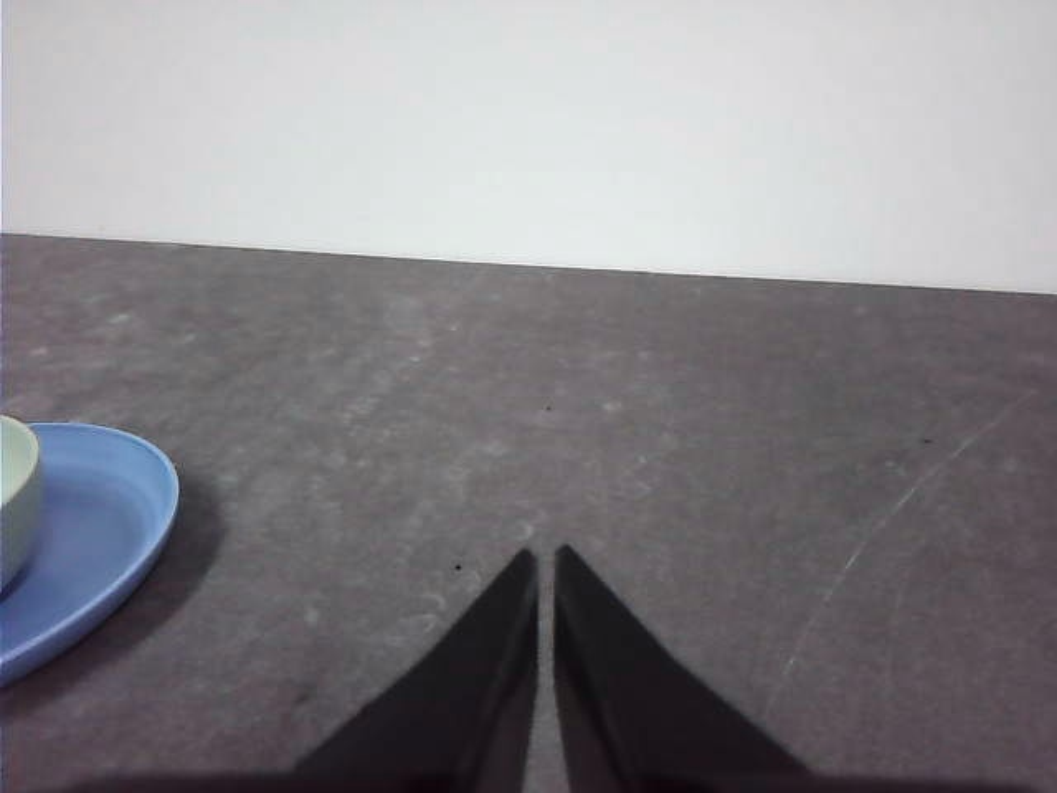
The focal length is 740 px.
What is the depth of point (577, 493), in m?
0.401
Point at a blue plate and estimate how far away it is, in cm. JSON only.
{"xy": [111, 488], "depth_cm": 38.4}
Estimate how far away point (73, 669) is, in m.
0.291
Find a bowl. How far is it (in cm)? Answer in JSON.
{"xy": [20, 461], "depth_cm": 33.3}
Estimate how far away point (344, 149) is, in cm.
72.3
